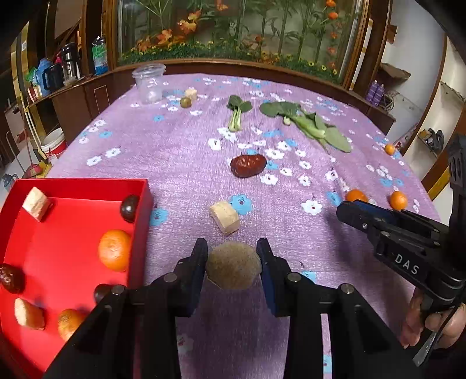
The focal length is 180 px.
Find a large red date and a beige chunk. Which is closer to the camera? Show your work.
Large red date: at (247, 165), depth ~ 20.1 cm
Beige chunk: at (224, 217), depth ~ 14.6 cm
Comparison: 14.6 < 20.1
Answer: beige chunk
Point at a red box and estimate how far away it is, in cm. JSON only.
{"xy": [139, 212], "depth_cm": 13.2}
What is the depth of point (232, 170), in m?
0.209
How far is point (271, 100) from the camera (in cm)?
40.7
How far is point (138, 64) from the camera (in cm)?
85.4
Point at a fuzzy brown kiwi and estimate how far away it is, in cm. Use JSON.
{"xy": [233, 268], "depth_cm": 9.9}
